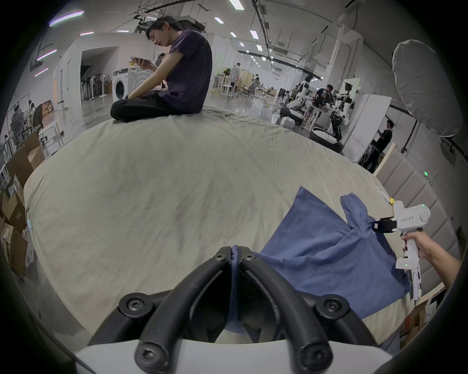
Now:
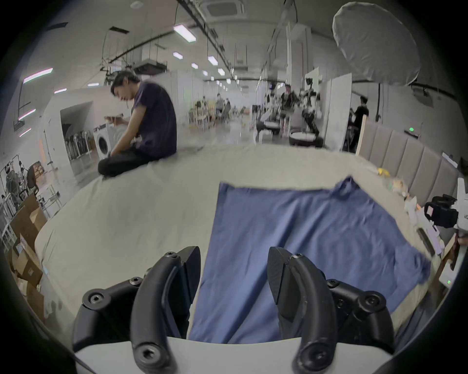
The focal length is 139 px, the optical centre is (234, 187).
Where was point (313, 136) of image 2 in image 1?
[335, 140]
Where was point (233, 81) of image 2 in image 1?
[268, 60]
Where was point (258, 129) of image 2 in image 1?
[282, 114]
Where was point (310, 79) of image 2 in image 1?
[349, 86]
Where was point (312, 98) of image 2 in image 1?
[346, 104]
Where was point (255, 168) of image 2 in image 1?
[286, 154]
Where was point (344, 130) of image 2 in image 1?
[366, 146]
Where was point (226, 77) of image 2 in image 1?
[262, 53]
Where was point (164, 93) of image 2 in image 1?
[207, 46]
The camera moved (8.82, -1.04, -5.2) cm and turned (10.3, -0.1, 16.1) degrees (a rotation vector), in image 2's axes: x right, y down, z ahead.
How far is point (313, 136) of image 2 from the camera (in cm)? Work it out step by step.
Same point in image 1: (335, 140)
Lens distortion: too large to triangulate
Estimated depth ≈ 233.5 cm
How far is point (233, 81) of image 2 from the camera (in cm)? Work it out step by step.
Same point in image 1: (268, 60)
Lens distortion: too large to triangulate
Estimated depth ≈ 534.6 cm
